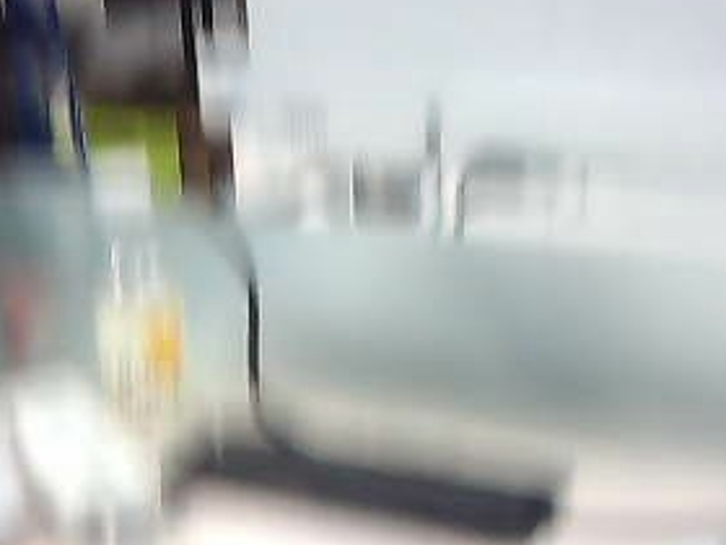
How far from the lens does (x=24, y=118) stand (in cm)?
106.9

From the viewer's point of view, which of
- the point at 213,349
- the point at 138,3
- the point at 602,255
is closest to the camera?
the point at 602,255

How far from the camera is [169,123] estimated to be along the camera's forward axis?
117.1 centimetres

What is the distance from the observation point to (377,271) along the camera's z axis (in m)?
0.83

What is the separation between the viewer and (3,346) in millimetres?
1001

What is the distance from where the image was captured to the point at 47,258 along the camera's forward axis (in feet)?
3.13

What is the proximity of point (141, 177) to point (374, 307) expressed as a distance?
0.615ft

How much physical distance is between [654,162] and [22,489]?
1.632ft

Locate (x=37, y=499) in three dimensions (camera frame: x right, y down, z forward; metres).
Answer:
(-0.204, 0.142, 0.729)

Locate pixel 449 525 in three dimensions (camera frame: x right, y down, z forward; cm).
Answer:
(5.1, 15.0, 69.9)

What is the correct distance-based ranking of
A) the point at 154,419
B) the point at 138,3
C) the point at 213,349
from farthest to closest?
the point at 138,3 → the point at 213,349 → the point at 154,419

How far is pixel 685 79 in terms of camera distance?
0.85 metres

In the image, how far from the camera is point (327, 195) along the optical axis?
108.3cm

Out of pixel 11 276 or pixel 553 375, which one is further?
pixel 11 276

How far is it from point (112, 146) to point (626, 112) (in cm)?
50.6

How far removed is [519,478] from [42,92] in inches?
22.60

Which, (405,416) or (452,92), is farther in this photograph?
(452,92)

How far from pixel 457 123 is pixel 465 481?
333 mm

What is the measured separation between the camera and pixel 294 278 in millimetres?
857

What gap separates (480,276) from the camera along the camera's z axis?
2.602ft

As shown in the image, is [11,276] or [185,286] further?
[11,276]

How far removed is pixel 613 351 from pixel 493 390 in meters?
0.09

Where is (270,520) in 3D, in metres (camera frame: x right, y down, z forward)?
(-0.057, 0.153, 0.724)
